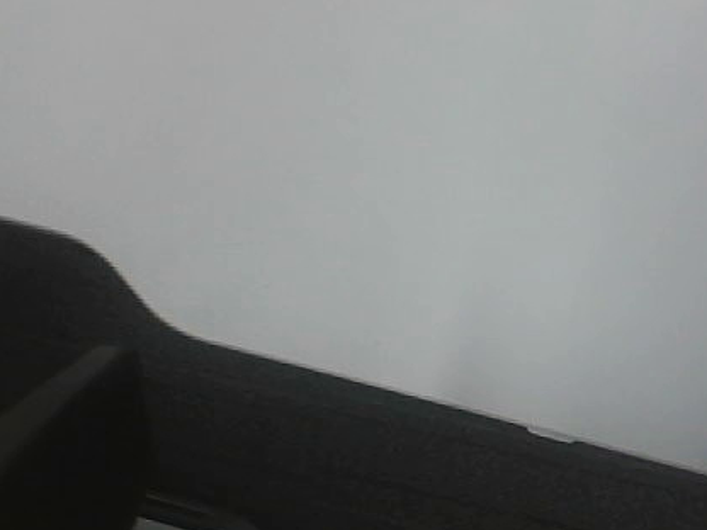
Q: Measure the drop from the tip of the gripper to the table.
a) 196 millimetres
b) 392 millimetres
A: a
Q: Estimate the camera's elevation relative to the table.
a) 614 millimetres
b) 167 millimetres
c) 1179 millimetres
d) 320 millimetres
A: d
